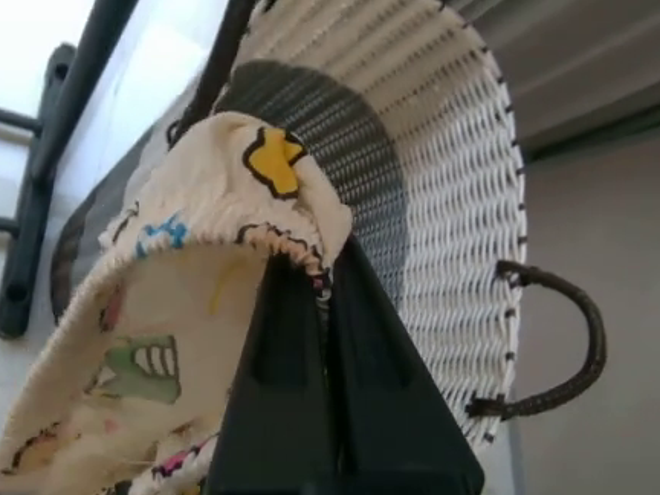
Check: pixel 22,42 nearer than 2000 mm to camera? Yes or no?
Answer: Yes.
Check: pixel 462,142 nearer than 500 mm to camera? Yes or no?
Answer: No.
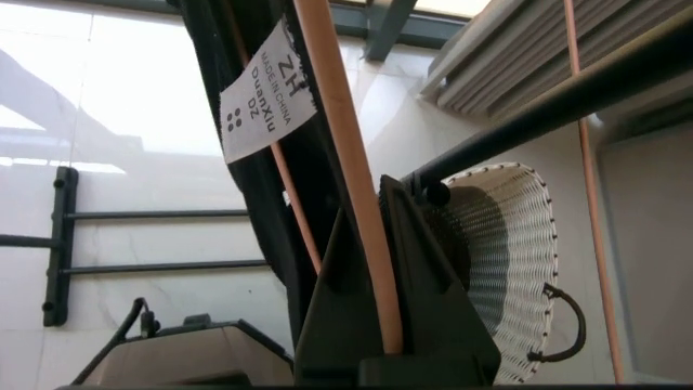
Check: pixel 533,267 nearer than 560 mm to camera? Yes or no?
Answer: No.
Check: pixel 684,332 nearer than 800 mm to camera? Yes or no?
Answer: No.
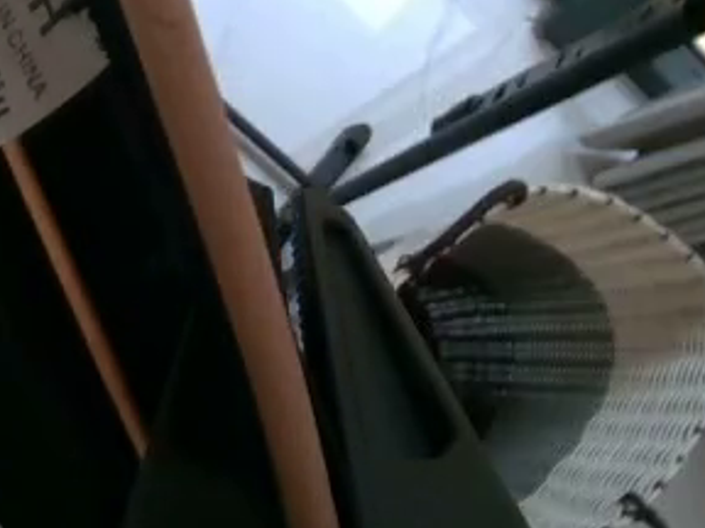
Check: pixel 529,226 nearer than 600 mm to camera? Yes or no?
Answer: No.
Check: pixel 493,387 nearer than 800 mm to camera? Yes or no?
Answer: No.
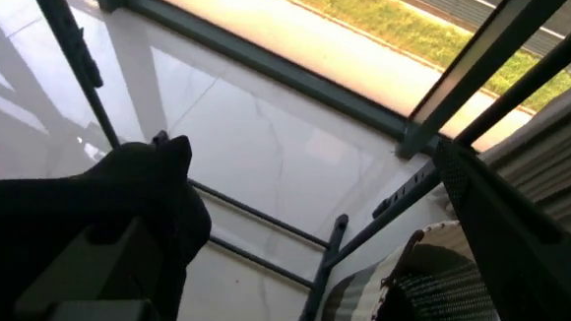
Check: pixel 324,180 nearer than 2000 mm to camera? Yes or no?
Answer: Yes.
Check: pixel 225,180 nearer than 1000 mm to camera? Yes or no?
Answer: Yes.
